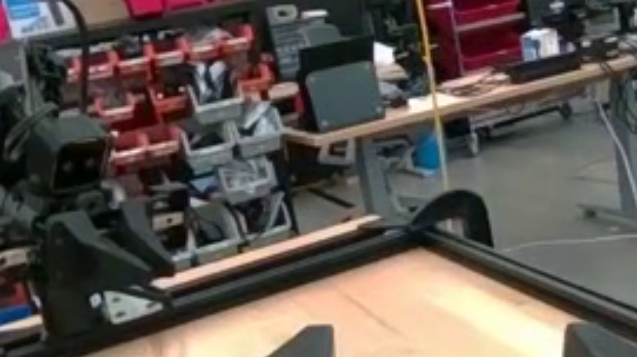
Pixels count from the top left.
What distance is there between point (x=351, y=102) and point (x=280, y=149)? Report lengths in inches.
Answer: ~10.4 inches
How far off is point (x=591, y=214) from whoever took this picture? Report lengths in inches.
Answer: ~128.5 inches
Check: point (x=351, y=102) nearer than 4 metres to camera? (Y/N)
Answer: Y
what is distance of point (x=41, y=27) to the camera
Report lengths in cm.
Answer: ~222.4 centimetres
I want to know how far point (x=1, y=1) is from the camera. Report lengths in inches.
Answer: ~87.8 inches
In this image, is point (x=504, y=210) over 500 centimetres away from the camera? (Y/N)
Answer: N
